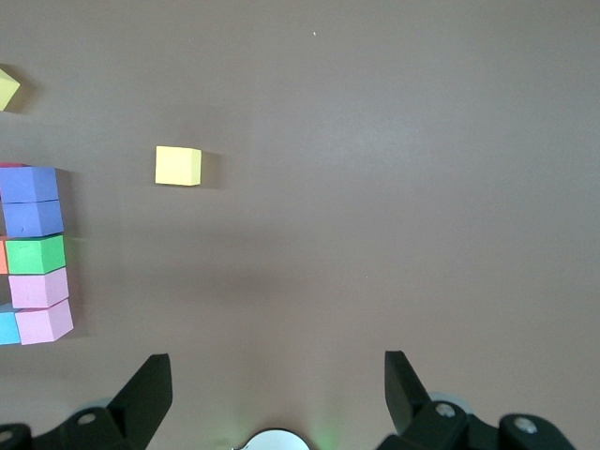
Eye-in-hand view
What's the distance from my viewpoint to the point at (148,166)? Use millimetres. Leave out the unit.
668
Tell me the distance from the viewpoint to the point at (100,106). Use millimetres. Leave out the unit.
652
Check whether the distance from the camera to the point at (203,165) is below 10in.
No.
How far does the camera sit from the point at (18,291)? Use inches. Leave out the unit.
25.2
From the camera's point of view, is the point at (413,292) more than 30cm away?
Yes.
